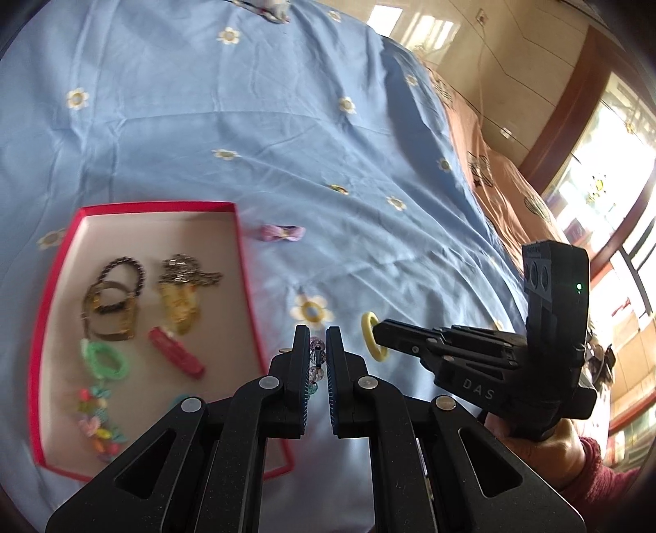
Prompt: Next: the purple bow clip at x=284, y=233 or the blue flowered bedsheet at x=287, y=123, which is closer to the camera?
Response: the purple bow clip

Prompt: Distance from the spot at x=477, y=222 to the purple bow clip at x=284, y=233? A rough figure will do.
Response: about 60 cm

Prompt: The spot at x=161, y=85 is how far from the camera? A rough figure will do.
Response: about 31 cm

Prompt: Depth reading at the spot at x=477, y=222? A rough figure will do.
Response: about 61 cm

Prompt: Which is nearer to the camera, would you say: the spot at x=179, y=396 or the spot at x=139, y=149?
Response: the spot at x=179, y=396

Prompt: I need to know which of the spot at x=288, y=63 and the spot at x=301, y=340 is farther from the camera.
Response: the spot at x=288, y=63

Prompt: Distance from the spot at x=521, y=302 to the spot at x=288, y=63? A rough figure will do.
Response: about 82 cm

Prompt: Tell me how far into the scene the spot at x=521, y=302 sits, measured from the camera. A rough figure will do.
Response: about 50 cm

